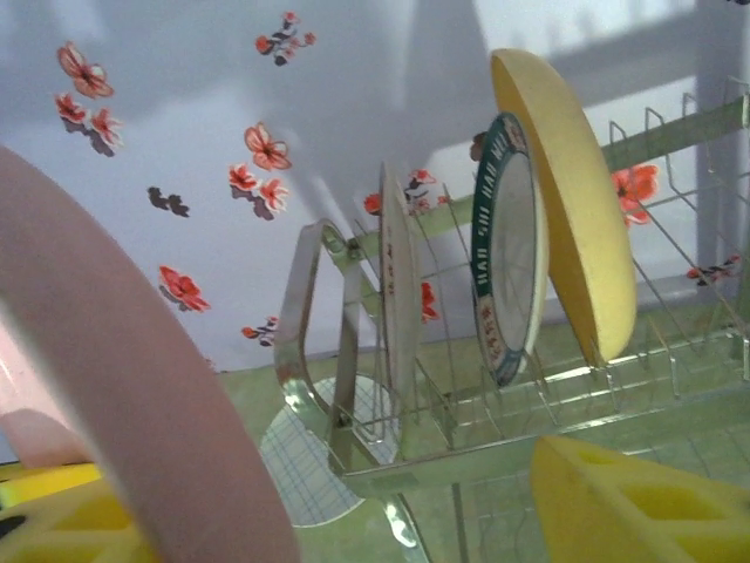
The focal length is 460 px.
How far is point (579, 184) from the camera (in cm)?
19.1
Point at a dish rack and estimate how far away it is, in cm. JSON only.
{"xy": [668, 404], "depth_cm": 21.7}
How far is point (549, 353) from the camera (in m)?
0.69
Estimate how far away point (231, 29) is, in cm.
50.2
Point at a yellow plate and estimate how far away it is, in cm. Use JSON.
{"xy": [592, 272], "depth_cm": 19.5}
